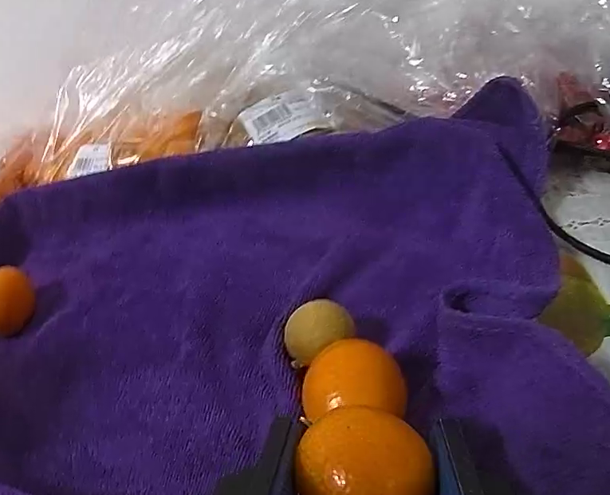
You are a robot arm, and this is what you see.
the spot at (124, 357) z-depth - 205 millimetres.
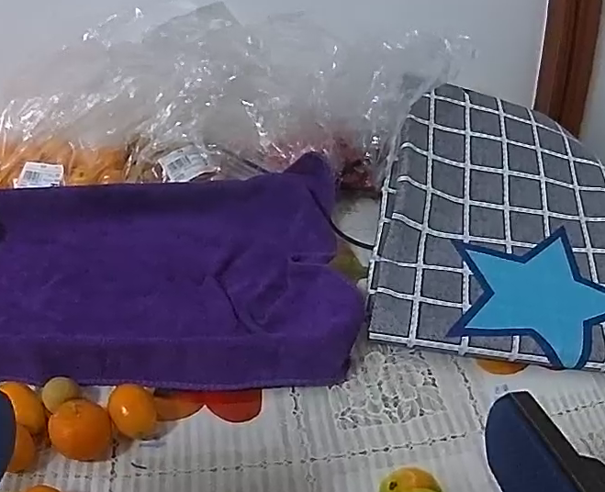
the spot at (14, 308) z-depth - 429 millimetres.
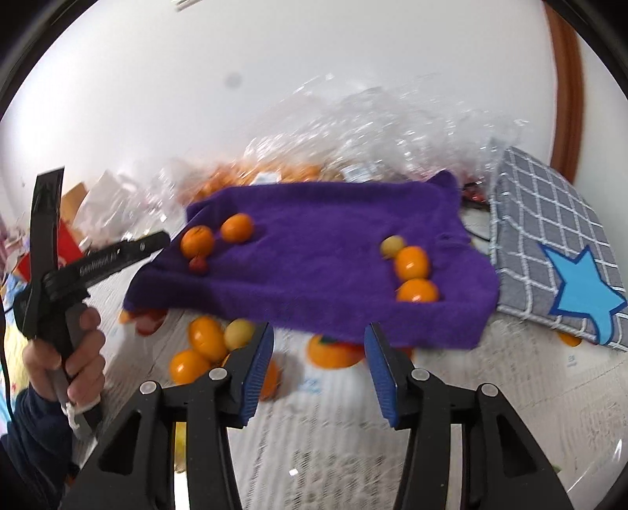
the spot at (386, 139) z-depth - 342 millimetres.
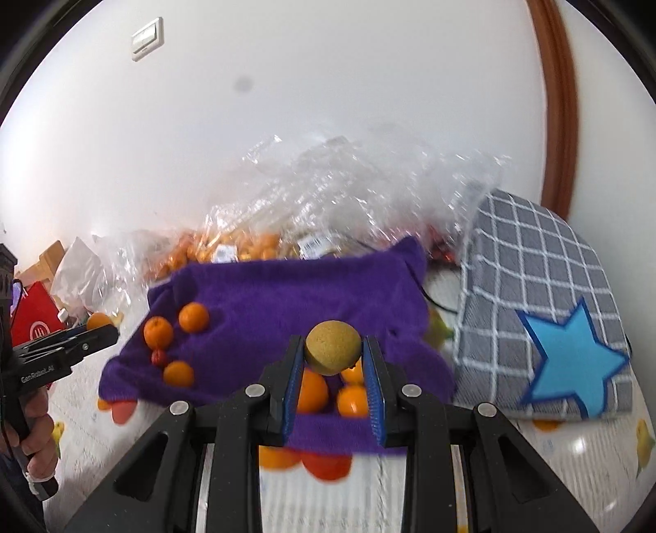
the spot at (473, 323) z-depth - 223 millimetres.
